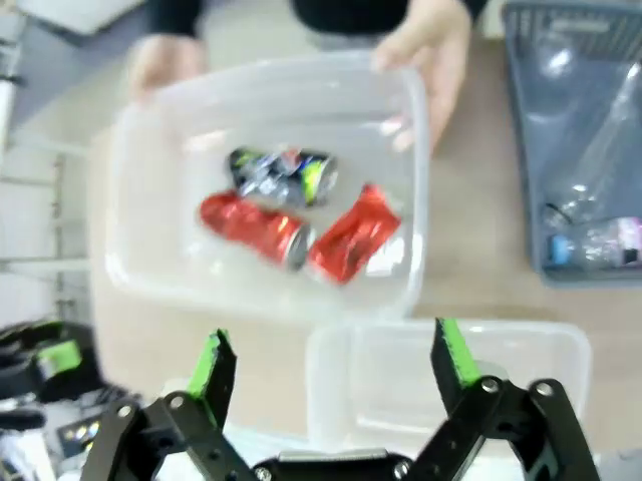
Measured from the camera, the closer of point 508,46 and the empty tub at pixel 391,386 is point 508,46.
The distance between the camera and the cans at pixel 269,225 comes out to 329 millimetres.
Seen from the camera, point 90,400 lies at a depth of 1927 millimetres.
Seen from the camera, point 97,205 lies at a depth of 720 millimetres.
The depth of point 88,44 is 2089 millimetres.
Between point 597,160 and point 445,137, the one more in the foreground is point 597,160.
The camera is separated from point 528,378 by 404 millimetres.
